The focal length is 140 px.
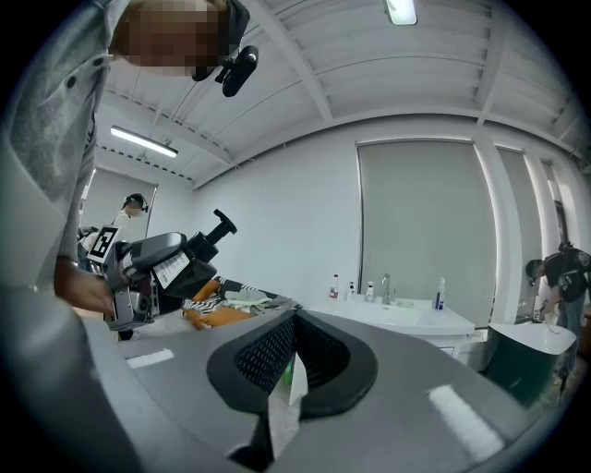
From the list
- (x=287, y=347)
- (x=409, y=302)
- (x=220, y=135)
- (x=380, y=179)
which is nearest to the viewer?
(x=287, y=347)

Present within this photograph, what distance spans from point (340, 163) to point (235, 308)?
1940 mm

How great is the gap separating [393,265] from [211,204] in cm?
339.7

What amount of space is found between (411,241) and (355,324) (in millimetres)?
1468

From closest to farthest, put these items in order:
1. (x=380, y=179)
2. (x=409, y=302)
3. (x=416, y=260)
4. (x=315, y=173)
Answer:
(x=409, y=302)
(x=416, y=260)
(x=380, y=179)
(x=315, y=173)

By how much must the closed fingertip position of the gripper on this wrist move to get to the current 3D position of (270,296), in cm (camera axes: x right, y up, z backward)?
(-29.1, -59.8, -140.7)

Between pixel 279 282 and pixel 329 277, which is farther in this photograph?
pixel 279 282

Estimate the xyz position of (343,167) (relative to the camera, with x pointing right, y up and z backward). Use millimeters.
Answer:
(520, 794, -1405)

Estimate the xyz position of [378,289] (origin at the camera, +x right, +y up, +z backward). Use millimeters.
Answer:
(797, -491, -1200)

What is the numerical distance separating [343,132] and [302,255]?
63.20 inches

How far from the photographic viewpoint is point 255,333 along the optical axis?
0.069m

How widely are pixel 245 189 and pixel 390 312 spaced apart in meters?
2.461

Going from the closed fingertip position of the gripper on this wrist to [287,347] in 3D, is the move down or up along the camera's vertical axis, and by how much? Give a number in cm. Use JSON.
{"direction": "down", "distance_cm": 2.5}

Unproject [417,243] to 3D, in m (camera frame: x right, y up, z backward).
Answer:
(1.145, -0.040, -1.068)

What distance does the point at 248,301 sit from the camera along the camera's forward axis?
134.3 centimetres

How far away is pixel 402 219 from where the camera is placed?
3.832 feet

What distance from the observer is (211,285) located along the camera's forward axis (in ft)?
5.624

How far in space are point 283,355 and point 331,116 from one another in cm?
196.1

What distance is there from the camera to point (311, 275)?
1404mm

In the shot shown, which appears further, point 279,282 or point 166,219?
point 166,219

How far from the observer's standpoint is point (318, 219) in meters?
1.464

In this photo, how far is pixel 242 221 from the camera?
2.095 meters

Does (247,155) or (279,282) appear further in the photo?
(247,155)

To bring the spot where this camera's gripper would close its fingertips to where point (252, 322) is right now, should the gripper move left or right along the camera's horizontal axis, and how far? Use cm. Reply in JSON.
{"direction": "left", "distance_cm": 2.2}

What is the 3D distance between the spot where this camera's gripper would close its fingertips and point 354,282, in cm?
115.9

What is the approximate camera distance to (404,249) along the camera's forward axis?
3.703 ft

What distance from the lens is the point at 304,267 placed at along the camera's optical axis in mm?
1461
